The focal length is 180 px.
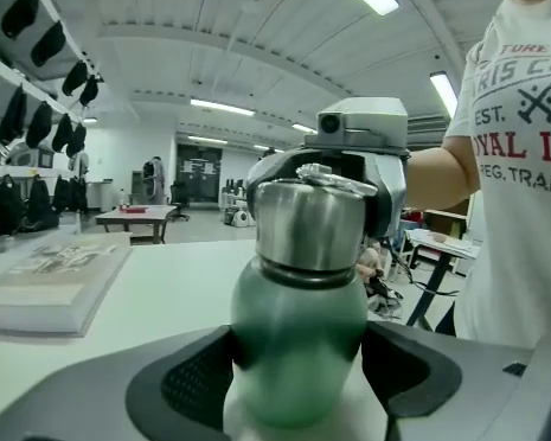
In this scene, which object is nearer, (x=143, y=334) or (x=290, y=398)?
(x=290, y=398)

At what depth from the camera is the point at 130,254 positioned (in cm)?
31.4

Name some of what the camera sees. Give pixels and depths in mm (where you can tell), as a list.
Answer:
- book (45, 281)
- bottle (296, 334): 73 mm

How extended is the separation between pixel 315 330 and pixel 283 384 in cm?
4.8

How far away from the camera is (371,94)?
257.0cm

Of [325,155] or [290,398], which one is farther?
[325,155]

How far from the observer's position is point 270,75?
2.588 meters

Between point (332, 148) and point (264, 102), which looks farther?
point (264, 102)

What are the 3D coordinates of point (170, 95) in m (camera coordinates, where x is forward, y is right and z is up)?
(3.209, -2.268, 2.669)

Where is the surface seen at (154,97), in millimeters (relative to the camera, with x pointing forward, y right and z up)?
(3095, -2568, 2598)

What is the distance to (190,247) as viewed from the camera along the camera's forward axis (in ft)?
1.299

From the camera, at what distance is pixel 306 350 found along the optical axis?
0.074 m

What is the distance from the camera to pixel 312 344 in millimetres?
74

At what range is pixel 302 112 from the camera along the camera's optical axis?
12.590 feet

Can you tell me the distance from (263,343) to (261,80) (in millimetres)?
3694

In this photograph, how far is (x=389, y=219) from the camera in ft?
0.213

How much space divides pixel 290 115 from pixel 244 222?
2878 mm

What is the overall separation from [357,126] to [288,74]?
2936 mm
